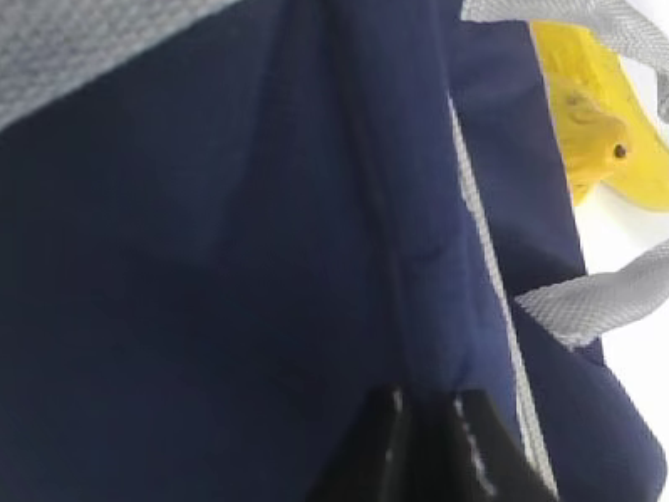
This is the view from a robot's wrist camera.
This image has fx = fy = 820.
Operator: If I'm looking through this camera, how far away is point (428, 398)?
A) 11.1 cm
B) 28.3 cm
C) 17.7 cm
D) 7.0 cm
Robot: A) 11.1 cm
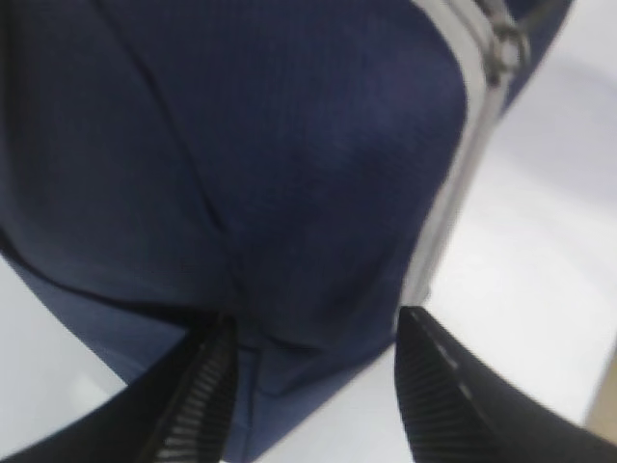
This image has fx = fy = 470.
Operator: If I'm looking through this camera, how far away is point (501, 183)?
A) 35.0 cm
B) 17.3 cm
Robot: A) 35.0 cm
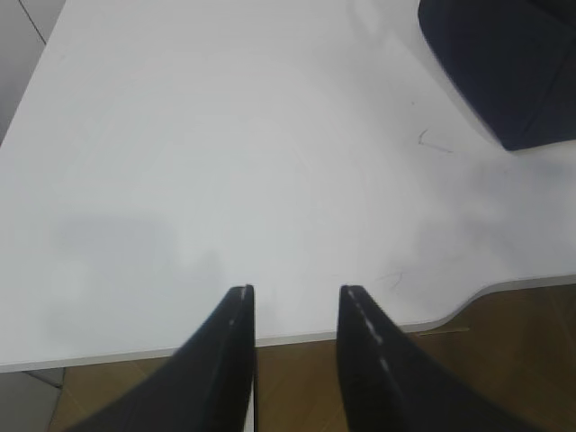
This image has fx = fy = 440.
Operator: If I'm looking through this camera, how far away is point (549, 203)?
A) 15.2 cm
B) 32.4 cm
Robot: B) 32.4 cm
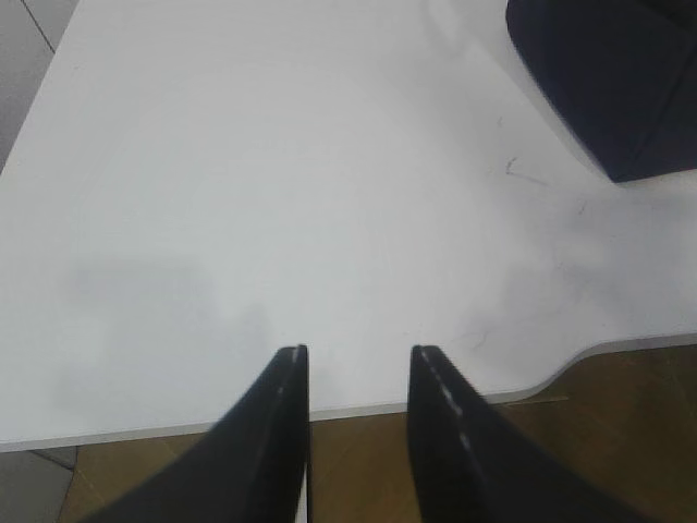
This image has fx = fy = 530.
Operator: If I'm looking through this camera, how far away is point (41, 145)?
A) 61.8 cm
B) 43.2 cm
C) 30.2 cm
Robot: B) 43.2 cm
